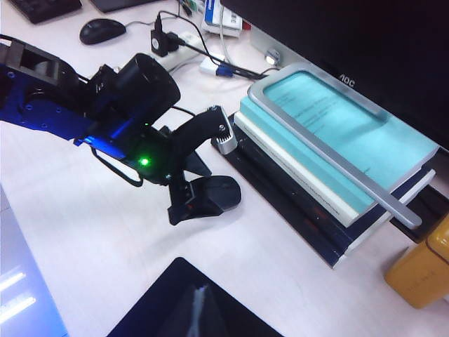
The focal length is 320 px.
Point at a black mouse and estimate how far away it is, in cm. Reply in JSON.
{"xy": [99, 31], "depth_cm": 75.3}
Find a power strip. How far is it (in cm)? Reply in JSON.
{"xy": [175, 57], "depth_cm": 69.7}
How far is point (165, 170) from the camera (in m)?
0.389
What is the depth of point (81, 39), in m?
0.752
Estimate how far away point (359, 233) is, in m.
0.436
